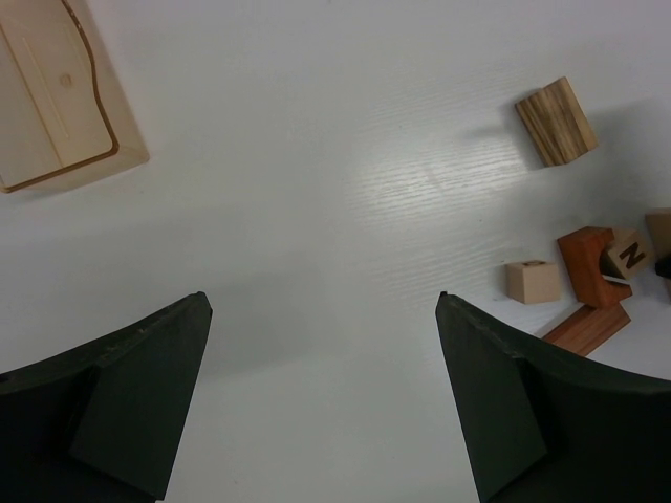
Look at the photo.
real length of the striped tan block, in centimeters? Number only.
6

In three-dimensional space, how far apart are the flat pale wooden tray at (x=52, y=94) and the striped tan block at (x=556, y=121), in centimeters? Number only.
38

